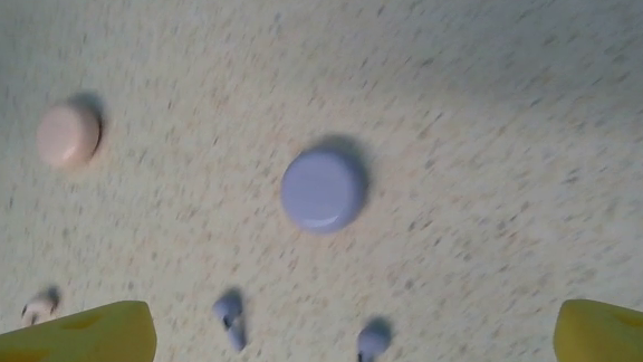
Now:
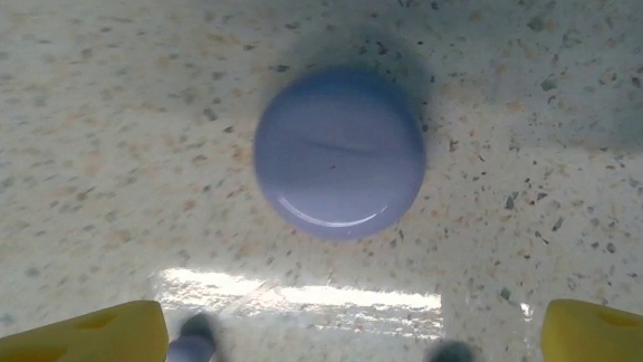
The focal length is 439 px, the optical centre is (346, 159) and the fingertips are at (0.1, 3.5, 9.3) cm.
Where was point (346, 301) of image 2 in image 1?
[319, 283]
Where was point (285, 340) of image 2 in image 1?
[281, 310]
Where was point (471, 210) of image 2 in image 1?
[391, 230]
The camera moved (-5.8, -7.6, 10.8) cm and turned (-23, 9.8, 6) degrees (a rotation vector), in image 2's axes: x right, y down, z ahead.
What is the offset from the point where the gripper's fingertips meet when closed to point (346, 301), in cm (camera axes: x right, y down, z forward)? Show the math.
Same point in image 1: (319, 283)
Lens distortion: small
Without the rotation = (319, 283) rotated by (23, -9.8, -6) degrees = (247, 110)
Shift in y = 110 − 301 = -191 px
Pixels from centre = 110 − 159 = -49 px
Depth = (focal length × move down − pixels from centre × move ahead) / shift = (439 × (-7.6) − (-49) × 10.8) / (-191) = (-3336.4 − (-529.2)) / (-191) = -2807.2 / (-191) = 14.7 cm
Right of the camera = (x − centre x) × depth / focal length = (346 − 346) × 14.7 / 439 = 0.0 cm
Down from the camera = (y − centre y) × depth / focal length = (301 − 159) × 14.7 / 439 = 4.8 cm
From the fingertips = (right, down, depth) − fingertips = (0.0, 4.8, 14.7) − (0.1, 3.5, 9.3) = (-0.1, 1.3, 5.4) cm
Is that point where the fingertips would close? no
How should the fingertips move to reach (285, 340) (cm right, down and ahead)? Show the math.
Same point in image 1: (281, 310)
Lens distortion: small
Without the rotation = (281, 310) rotated by (23, -9.8, -6) degrees = (214, 140)
Shift in y = 140 − 340 = -200 px
Pixels from centre = 140 − 159 = -19 px
Depth = (focal length × move down − pixels from centre × move ahead) / shift = (439 × (-7.6) − (-19) × 10.8) / (-200) = (-3336.4 − (-205.2)) / (-200) = -3131.2 / (-200) = 15.7 cm
Right of the camera = (x − centre x) × depth / focal length = (285 − 346) × 15.7 / 439 = -2.2 cm
Down from the camera = (y − centre y) × depth / focal length = (340 − 159) × 15.7 / 439 = 6.5 cm
From the fingertips = (right, down, depth) − fingertips = (-2.2, 6.5, 15.7) − (0.1, 3.5, 9.3) = (-2.3, 3.0, 6.4) cm
Is that point where the fingertips would close? no
